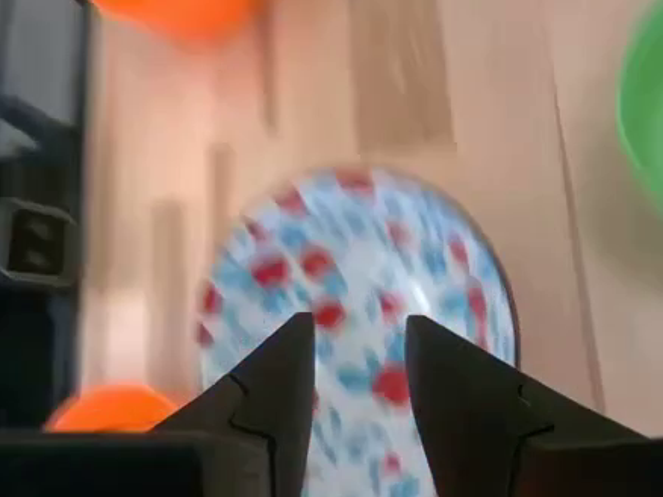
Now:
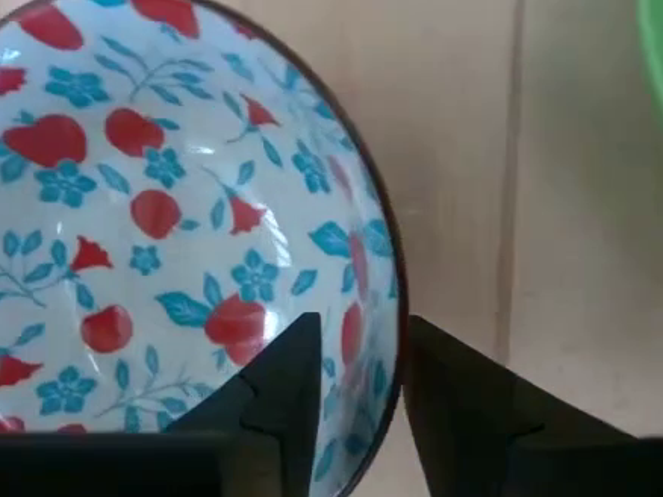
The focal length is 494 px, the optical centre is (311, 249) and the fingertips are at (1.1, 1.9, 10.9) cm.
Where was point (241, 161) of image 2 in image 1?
[386, 271]
